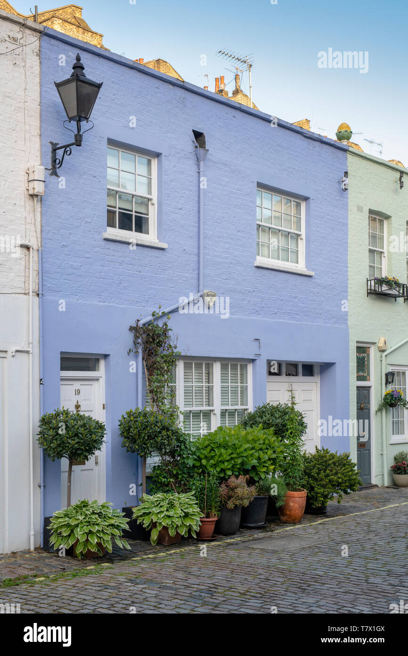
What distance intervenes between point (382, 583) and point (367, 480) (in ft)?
26.7

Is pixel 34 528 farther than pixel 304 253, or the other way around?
pixel 304 253

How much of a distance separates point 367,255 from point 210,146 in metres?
5.20

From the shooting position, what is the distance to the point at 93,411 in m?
10.1

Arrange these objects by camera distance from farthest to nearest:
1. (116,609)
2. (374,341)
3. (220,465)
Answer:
(374,341) → (220,465) → (116,609)

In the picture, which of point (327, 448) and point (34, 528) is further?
point (327, 448)

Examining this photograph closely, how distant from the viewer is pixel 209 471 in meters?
10.2

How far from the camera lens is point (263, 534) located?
10344 mm

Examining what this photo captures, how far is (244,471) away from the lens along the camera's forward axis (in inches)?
419

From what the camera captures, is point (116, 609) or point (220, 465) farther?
point (220, 465)

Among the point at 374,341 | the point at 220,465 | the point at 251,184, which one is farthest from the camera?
the point at 374,341

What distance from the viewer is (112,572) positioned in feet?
25.6

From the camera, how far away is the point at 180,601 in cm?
663

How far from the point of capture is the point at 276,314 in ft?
42.5

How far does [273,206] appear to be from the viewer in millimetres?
13305

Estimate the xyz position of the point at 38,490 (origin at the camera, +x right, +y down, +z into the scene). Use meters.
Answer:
(-2.14, 2.09, 9.05)

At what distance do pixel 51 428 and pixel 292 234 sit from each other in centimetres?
689

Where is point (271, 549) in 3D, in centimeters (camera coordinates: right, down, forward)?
(88, 291, 920)

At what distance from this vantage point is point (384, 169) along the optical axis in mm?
16141

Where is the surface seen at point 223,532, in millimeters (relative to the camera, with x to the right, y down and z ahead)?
(285, 2977, 10195)

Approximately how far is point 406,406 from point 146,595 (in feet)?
34.4

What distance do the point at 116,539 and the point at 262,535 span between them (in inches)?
103

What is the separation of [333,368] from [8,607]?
934 cm
